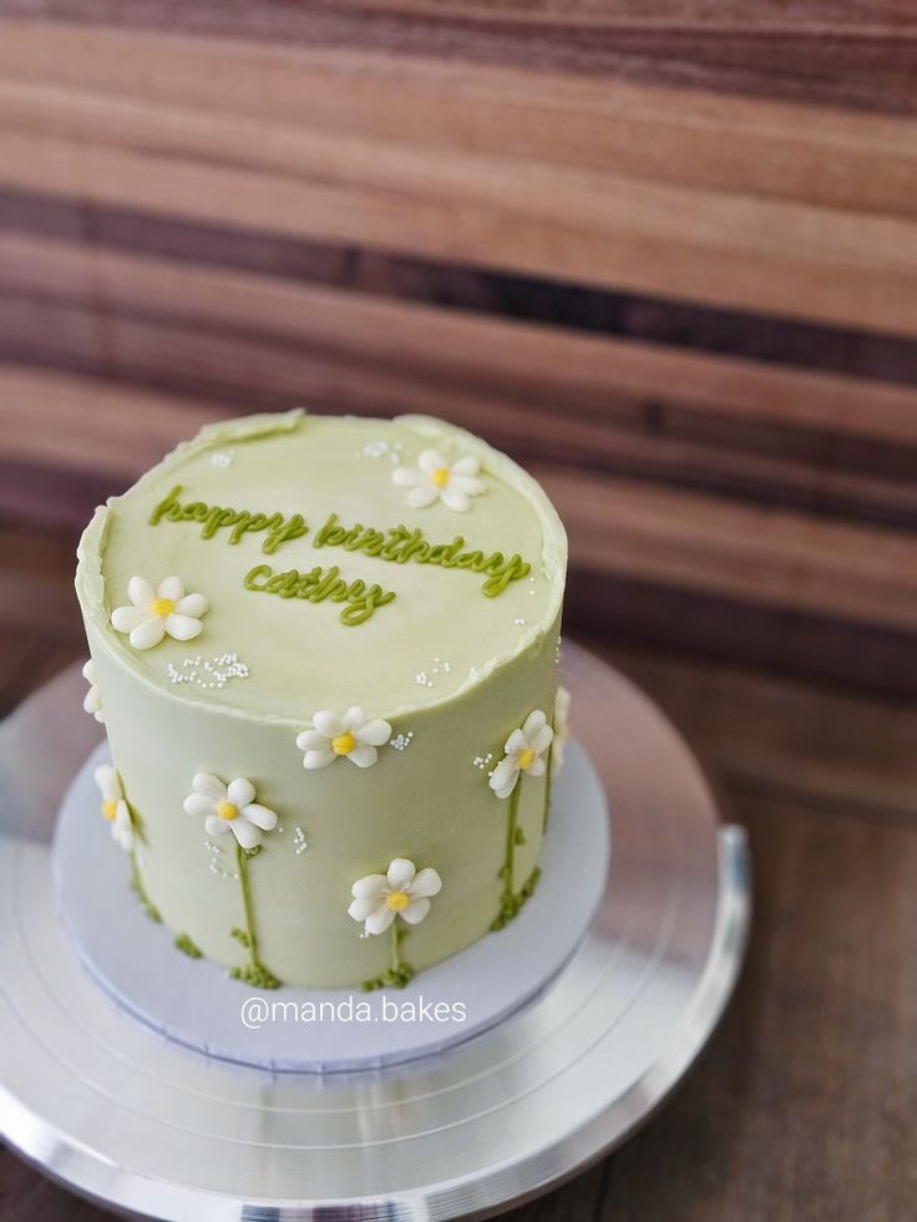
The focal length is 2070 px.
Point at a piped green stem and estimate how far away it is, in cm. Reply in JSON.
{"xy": [508, 867], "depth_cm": 74.3}
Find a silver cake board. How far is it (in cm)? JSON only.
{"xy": [330, 1012], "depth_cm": 72.5}
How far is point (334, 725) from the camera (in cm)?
65.2
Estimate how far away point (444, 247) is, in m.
0.906
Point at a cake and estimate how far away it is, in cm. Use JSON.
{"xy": [325, 690], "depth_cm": 67.1}
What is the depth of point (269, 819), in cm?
67.3
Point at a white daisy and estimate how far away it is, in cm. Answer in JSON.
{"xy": [394, 896], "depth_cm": 69.9}
